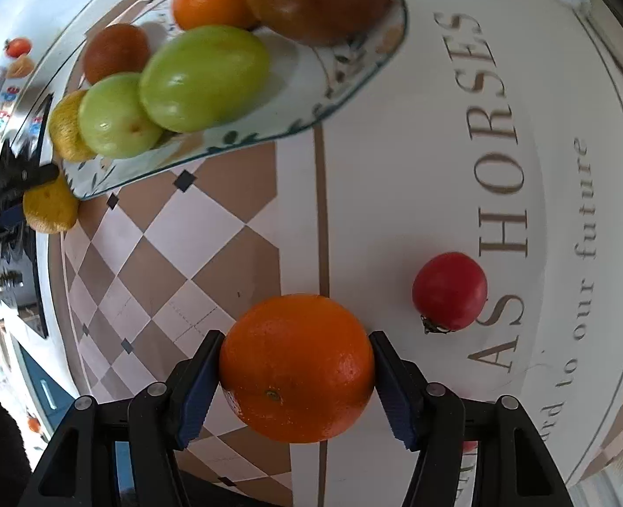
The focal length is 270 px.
[request] Can you estimate how far the spot at 435,467 is from the spot at 359,341, in mm?
[reply] 53
[request] Can you estimate how far the spot at 393,213 is from the spot at 369,46, in mm?
[reply] 80
[request] Can you estimate how far the spot at 261,465 is from the spot at 436,55, in mm?
[reply] 285
[request] Quick one: depth of the spot at 334,284, in mm?
[reply] 129
[request] Is distance camera to the spot at 261,465 smaller than 100 millimeters?
[reply] No
[request] What's farther from the viewpoint: the spot at 393,213 or the spot at 359,341?
[reply] spot at 393,213
[request] Which is further off, the spot at 435,467 or the spot at 369,46?
[reply] spot at 369,46
